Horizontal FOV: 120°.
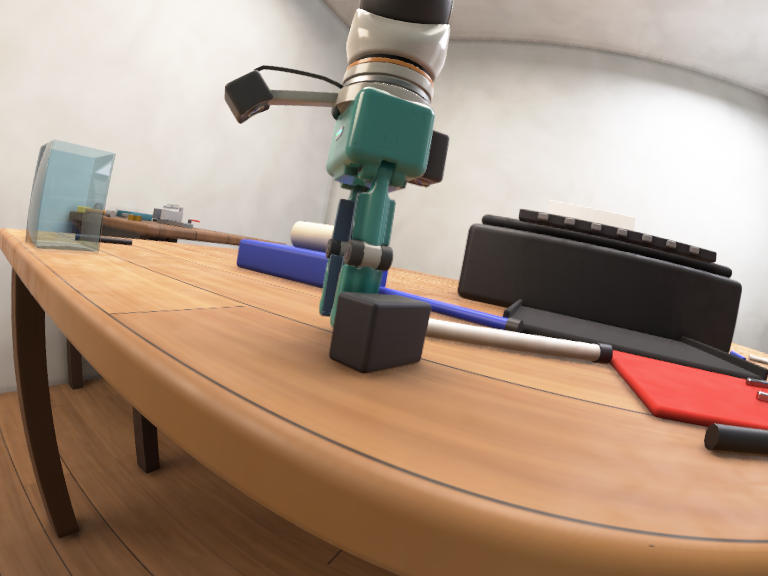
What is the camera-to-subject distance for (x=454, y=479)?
98 mm

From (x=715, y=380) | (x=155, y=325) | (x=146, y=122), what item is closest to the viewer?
(x=155, y=325)

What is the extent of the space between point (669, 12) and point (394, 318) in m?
2.632

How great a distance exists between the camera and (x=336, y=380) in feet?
0.547

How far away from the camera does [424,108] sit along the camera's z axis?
0.677ft

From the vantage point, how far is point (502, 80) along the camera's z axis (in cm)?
229.2

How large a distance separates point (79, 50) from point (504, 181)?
252.2 cm

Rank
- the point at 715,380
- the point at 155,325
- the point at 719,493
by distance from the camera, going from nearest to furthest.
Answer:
the point at 719,493, the point at 155,325, the point at 715,380

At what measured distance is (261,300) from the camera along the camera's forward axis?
328mm

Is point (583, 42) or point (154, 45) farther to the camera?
point (583, 42)

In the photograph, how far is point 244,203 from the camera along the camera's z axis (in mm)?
2084

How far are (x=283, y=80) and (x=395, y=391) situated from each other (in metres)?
2.467

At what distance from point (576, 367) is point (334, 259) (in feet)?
0.719

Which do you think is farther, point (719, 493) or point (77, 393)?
point (77, 393)

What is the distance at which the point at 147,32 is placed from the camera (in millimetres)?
1166

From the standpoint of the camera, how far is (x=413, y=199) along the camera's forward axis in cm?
258.9

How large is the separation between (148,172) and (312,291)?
1534 millimetres

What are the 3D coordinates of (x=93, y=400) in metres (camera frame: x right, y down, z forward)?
(-1.242, 0.481, 1.173)

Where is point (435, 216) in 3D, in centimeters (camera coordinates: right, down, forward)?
(36.1, -50.1, 252.3)

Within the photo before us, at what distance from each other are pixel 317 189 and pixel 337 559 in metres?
2.464

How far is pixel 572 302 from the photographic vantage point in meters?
0.685

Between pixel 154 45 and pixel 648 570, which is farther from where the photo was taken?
pixel 154 45

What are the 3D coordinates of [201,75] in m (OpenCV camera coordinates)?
(-0.957, -1.115, 1.536)
